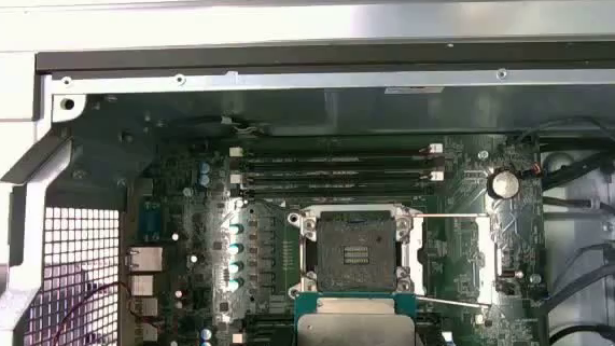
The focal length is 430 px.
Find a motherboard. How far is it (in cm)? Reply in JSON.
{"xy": [223, 205], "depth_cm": 32.8}
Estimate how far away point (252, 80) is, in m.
0.183
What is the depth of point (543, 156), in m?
0.344
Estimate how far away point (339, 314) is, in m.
0.154
